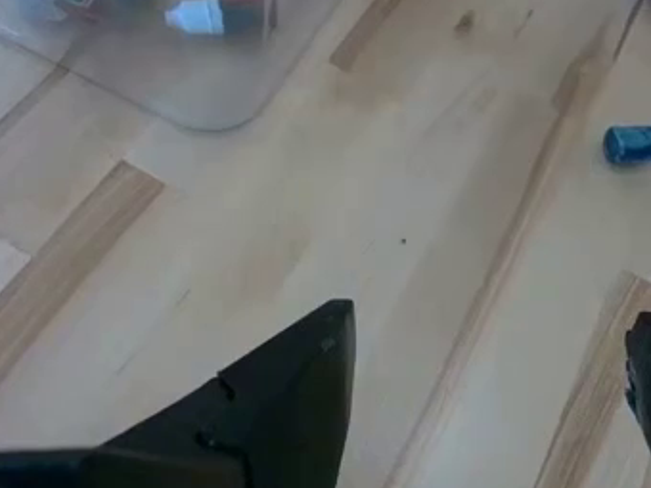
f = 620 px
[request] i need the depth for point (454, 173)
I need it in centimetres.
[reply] Around 29.5 cm.
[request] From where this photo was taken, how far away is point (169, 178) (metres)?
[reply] Around 0.282 m.
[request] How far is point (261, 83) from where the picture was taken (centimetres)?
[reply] Around 30.2 cm.
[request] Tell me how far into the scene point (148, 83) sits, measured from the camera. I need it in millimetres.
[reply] Around 296 mm.
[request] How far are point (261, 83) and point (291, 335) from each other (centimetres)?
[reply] Around 23.1 cm.
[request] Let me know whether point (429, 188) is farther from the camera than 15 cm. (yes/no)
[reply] Yes.
